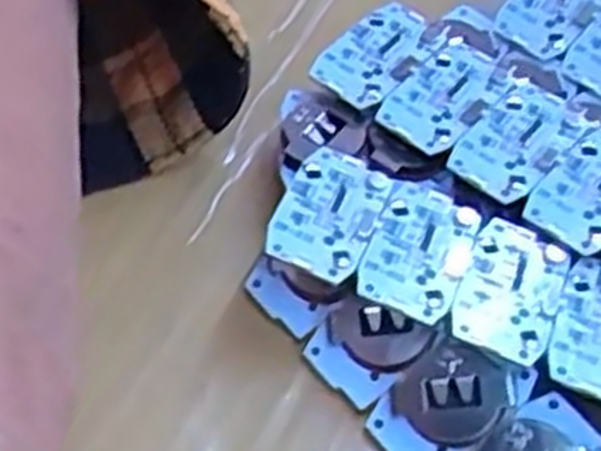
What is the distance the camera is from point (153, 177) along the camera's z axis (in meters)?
0.23

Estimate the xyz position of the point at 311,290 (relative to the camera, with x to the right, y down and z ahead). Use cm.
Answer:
(0.2, 1.2, 21.4)

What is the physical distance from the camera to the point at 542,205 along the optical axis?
21.7 centimetres

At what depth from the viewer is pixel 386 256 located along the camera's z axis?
0.21 metres

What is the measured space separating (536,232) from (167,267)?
7.4 cm

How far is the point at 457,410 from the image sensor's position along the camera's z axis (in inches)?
7.99

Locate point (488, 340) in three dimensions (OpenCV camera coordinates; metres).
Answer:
(0.034, 0.020, 0.201)

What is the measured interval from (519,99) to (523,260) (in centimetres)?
3.9

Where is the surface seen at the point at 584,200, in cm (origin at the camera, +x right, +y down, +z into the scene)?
(5.5, -0.5, 21.8)

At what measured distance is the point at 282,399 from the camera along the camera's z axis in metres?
0.22

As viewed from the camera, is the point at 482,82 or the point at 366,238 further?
the point at 482,82

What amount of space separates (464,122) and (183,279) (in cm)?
6.6

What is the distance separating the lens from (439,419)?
20.4cm

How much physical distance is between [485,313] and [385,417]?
2.7cm

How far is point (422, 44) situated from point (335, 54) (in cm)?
1.9

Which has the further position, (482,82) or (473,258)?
(482,82)

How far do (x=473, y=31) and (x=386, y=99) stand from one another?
0.105 feet

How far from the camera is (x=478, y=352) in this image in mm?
202

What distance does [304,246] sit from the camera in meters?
0.20

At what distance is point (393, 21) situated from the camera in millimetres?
243
